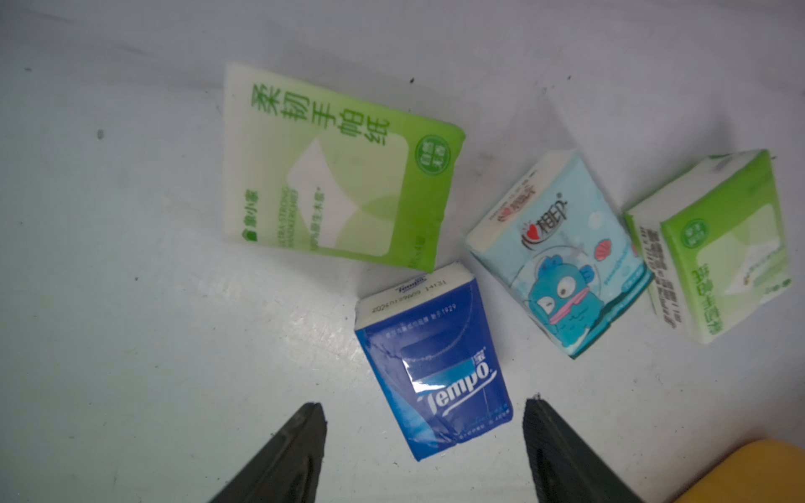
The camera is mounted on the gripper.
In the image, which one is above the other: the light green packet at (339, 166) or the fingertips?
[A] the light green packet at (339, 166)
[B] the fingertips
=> A
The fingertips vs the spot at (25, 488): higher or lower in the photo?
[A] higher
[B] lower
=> A
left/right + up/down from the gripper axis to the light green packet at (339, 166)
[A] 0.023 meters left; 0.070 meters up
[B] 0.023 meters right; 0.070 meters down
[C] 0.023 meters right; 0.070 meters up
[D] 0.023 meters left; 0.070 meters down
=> A
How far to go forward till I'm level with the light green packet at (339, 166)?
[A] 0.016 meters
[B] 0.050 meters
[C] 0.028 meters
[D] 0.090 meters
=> C
